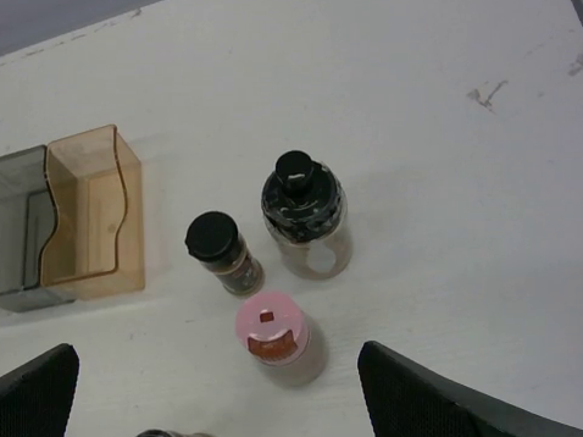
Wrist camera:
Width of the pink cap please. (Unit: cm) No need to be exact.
5 cm
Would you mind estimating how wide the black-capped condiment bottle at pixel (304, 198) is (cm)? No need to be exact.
6 cm
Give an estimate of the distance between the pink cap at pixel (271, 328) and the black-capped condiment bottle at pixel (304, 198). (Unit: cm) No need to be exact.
9 cm
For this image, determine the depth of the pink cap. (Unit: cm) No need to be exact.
32 cm
